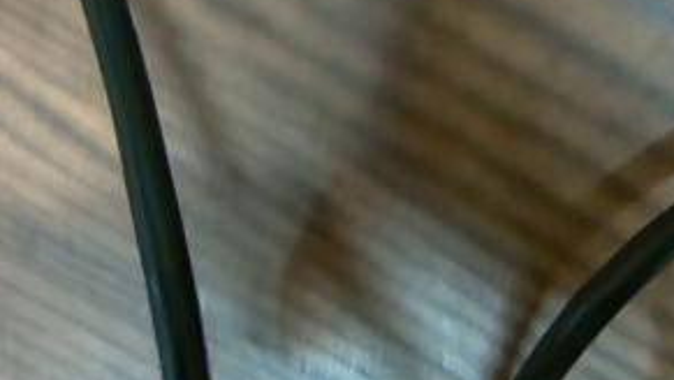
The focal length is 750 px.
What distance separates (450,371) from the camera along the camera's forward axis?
0.108m

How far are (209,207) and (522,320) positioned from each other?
0.046 m

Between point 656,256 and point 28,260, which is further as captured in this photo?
point 28,260

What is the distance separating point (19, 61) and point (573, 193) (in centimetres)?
7.7

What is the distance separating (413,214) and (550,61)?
0.090 ft

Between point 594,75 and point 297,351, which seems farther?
point 297,351

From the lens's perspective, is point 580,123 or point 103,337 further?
point 103,337

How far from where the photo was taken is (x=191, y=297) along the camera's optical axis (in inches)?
4.10

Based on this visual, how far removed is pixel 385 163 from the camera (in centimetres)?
10.1

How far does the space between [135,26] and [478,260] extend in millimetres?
55

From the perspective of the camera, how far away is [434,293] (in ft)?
0.344

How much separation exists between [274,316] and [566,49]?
55 mm

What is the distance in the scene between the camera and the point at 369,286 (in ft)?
0.350

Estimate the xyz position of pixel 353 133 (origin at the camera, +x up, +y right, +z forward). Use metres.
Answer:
(0.008, 0.002, 0.101)

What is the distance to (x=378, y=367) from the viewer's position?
110 mm

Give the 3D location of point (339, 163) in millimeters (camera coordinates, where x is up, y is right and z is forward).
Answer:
(4, 1, 102)

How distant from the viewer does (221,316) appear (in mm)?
113

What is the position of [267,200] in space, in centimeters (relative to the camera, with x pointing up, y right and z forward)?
(-0.1, -0.9, 10.6)

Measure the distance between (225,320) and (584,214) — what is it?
0.175ft

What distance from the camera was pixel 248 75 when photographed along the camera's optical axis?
0.334 feet

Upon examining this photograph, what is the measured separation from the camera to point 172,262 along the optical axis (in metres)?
0.104
